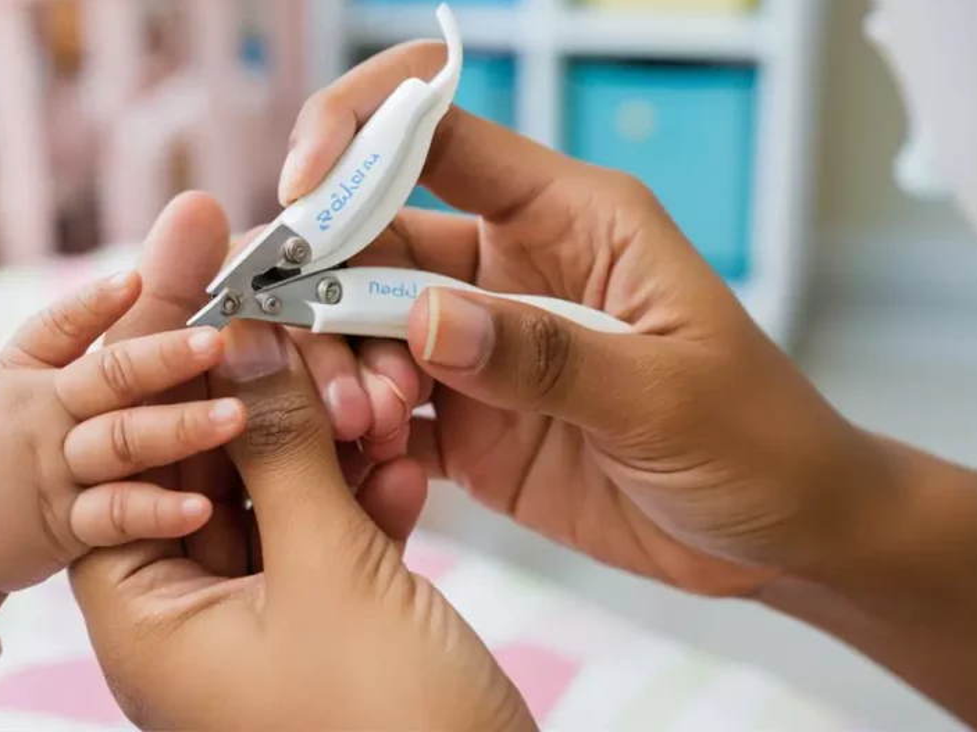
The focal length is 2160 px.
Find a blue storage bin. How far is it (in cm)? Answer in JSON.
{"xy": [676, 143], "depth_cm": 298.6}
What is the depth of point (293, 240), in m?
1.35
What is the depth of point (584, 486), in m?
1.60
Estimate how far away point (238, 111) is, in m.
2.83
